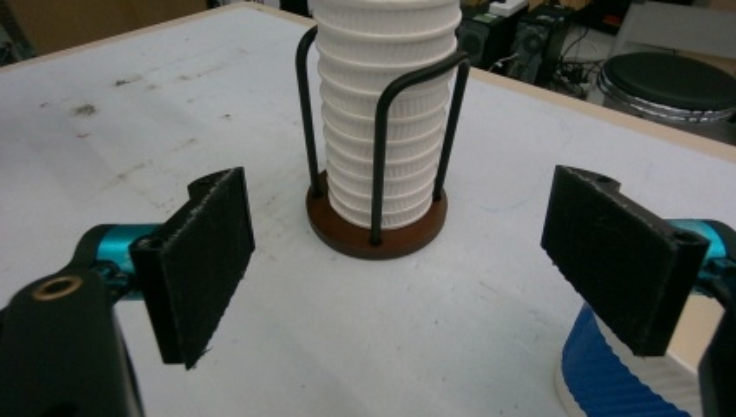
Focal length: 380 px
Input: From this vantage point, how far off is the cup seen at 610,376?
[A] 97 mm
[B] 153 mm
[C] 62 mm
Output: [B] 153 mm
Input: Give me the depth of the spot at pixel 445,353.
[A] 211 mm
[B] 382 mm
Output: [A] 211 mm
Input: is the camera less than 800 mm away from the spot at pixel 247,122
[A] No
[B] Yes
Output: [B] Yes
